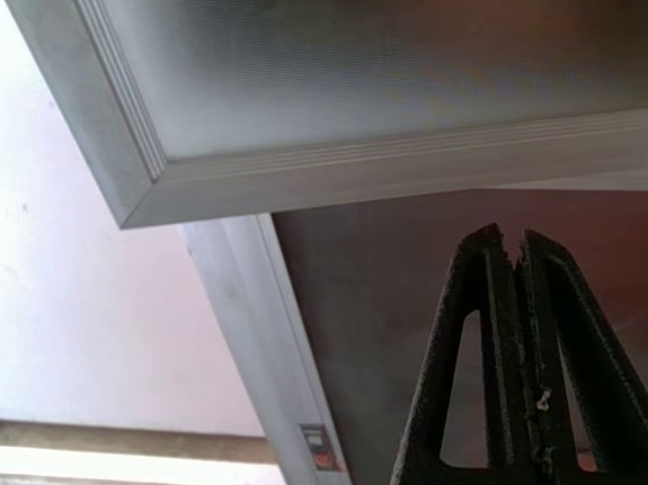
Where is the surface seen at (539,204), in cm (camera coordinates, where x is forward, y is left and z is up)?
(43.5, -13.2, 2.4)

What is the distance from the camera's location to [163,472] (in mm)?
1204

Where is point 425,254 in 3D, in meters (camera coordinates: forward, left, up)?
(0.488, -0.069, -0.008)

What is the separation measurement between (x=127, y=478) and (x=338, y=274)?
2.868ft

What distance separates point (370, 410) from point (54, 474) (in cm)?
83.4

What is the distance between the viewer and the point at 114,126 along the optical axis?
33.6cm

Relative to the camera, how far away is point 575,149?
0.328 m

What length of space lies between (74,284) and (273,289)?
477 mm

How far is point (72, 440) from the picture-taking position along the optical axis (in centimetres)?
120.8

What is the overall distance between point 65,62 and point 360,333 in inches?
12.36

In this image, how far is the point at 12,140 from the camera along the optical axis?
81.0 centimetres

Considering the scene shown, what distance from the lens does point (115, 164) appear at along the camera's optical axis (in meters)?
0.346

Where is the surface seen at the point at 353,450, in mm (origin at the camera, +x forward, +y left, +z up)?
(691, -29, -197)

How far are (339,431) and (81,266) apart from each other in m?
0.417

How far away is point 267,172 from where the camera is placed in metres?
0.341

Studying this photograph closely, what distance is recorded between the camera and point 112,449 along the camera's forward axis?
1191mm

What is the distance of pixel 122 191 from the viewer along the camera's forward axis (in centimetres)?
35.3

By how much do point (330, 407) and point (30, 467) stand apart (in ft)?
2.707
